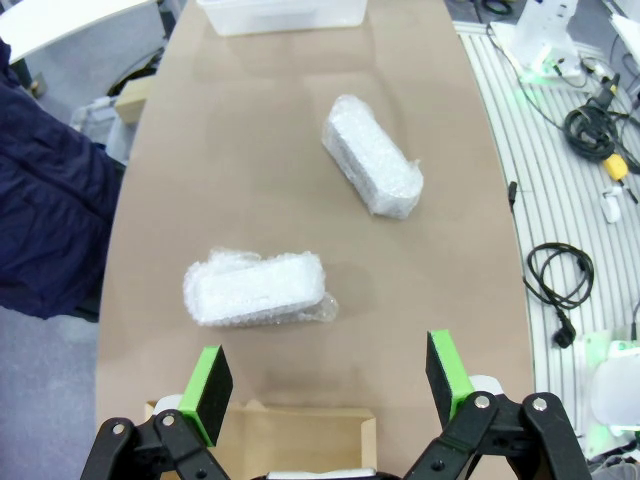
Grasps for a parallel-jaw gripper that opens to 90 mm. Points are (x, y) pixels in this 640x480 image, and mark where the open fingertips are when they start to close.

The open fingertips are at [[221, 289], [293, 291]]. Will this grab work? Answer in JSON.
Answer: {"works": false, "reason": "too_narrow"}

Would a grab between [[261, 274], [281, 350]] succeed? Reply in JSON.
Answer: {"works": false, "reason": "finger_hits_object"}

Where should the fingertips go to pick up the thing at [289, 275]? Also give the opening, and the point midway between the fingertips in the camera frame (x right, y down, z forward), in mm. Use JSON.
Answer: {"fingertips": [[252, 255], [261, 327]], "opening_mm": 85, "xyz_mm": [-75, 51, 406]}

